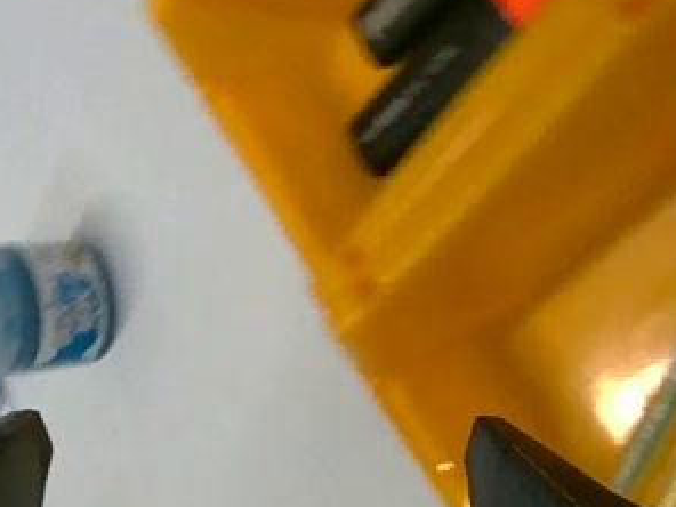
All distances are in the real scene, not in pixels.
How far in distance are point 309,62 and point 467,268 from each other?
5.07 inches

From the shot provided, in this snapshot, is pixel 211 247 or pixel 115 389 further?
pixel 115 389

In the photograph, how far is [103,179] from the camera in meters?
0.447

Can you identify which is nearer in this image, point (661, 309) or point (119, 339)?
point (661, 309)

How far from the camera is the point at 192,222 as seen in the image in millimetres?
397

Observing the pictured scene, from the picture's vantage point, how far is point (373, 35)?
0.301 m

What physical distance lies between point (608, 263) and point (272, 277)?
5.77 inches

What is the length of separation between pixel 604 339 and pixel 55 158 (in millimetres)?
326

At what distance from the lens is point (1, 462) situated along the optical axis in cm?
12.5

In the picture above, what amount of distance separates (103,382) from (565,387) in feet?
0.880

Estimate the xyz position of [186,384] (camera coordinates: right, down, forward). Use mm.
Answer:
(-70, 61, 407)

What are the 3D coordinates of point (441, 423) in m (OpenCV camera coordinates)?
(0.030, 0.049, 0.258)

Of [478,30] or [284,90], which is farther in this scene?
[284,90]

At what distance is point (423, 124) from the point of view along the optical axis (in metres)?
0.290

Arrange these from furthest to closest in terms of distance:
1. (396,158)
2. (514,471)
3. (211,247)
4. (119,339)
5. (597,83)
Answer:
(119,339), (211,247), (396,158), (597,83), (514,471)

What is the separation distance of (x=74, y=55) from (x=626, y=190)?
0.321 metres

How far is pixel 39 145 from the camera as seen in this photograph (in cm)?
49.2

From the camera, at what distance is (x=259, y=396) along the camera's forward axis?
37.1cm

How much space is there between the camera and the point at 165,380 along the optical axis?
0.417 m

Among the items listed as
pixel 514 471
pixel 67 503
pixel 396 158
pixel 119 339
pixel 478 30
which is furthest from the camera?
pixel 67 503

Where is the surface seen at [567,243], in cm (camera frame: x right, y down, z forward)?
(6.0, -0.2, 24.2)

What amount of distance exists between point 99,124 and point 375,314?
0.890 feet

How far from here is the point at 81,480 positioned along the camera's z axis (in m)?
0.478
